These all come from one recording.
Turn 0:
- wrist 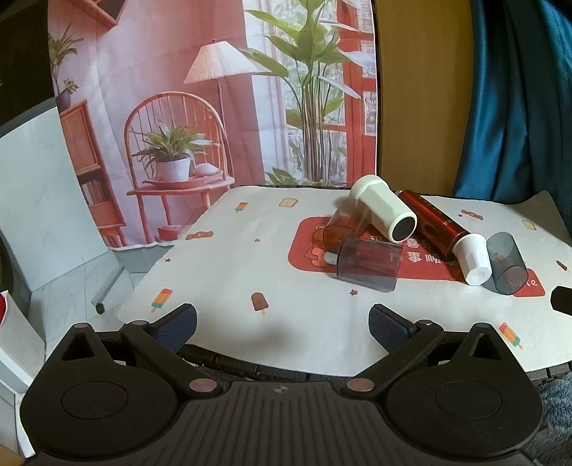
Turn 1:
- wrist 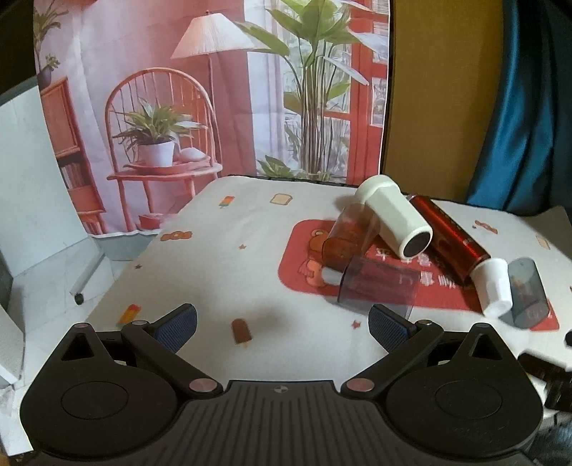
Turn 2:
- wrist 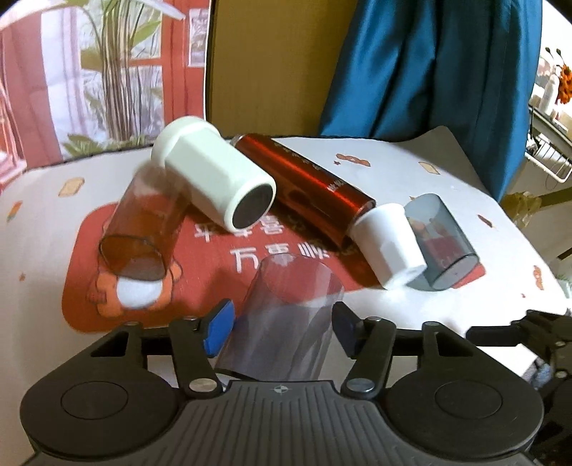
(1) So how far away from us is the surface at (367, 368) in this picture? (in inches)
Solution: 2.6
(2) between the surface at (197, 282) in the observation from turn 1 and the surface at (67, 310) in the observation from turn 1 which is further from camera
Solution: surface at (67, 310) in the observation from turn 1
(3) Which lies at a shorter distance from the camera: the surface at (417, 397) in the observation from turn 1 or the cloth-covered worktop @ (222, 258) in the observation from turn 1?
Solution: surface at (417, 397) in the observation from turn 1
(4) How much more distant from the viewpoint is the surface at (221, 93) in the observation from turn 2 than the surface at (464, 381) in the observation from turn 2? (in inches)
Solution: 19.3
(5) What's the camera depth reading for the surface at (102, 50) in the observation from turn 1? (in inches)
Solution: 20.7
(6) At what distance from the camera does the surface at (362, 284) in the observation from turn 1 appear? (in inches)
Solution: 11.6
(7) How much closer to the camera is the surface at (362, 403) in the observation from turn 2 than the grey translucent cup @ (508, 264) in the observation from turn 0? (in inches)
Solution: 9.9
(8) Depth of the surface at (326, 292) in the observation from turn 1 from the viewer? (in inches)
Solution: 13.9
